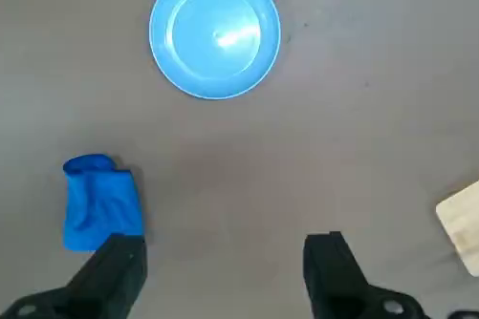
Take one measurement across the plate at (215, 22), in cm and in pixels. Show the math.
Real size ≈ 19.6 cm
Opposite edges: (149, 32), (279, 32)
Size in pixels = 279 − 149 = 130 px
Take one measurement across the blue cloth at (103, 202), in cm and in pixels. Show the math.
Real size ≈ 11.0 cm
Opposite edges: (67, 202), (139, 202)
Size in pixels = 139 − 67 = 72 px
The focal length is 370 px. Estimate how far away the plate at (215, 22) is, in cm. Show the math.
Distance = focal length × real size ÷ size in pixels = 370 × 19.6 ÷ 130 = 55.8 cm
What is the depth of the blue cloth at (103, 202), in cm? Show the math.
Distance = focal length × real size ÷ size in pixels = 370 × 11.0 ÷ 72 = 56.5 cm
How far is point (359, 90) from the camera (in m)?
0.597
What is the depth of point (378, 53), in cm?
58.8
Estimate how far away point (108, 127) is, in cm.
59.8
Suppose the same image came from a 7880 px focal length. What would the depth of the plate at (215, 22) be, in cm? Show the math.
Distance = focal length × real size ÷ size in pixels = 7880 × 19.6 ÷ 130 = 1188.1 cm
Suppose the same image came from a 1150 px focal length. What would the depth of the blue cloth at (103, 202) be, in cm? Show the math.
Distance = focal length × real size ÷ size in pixels = 1150 × 11.0 ÷ 72 = 175.7 cm
